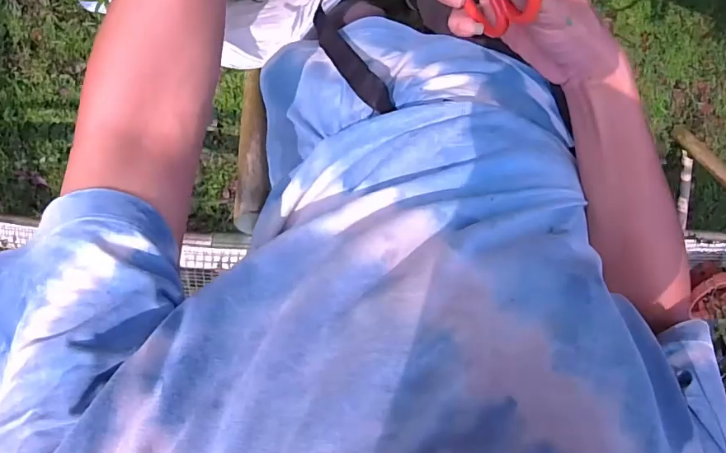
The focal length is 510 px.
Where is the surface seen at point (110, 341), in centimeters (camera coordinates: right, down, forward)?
(-10.9, 5.4, 20.2)

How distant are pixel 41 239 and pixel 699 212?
6.987ft

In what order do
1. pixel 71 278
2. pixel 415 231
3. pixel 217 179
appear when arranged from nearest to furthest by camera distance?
pixel 71 278, pixel 415 231, pixel 217 179

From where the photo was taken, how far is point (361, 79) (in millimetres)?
403

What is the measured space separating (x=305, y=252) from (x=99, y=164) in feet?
0.428

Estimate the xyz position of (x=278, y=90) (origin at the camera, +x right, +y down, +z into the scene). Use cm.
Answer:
(-7.9, -12.9, 46.7)

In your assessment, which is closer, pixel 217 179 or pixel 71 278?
pixel 71 278

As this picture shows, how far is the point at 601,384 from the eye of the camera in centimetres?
22.7

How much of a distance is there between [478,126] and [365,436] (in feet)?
0.793

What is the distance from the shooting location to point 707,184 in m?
1.679

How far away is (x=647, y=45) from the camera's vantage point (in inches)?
52.33

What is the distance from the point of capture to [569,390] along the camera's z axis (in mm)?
220

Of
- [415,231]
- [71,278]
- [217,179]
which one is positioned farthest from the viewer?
[217,179]

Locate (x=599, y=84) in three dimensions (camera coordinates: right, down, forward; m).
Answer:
(0.167, -0.091, 0.316)

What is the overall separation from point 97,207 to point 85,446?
128 mm

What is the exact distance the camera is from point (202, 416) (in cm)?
20.3

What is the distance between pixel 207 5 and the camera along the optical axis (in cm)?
27.9

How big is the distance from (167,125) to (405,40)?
28.1 cm

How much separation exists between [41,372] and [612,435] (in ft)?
0.858

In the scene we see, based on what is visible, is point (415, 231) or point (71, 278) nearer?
point (71, 278)

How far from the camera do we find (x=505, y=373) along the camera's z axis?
0.221m

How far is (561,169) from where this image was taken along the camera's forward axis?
14.15 inches
